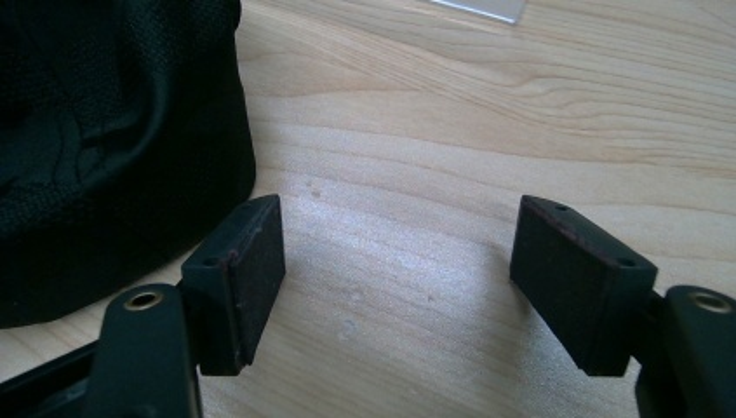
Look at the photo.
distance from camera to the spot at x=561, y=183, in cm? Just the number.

12

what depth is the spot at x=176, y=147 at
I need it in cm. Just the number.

9

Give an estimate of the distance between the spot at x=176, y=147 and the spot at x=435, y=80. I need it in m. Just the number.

0.10

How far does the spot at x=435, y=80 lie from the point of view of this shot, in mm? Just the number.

145

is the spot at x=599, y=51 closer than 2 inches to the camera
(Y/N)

N

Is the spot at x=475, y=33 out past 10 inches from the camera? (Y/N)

N

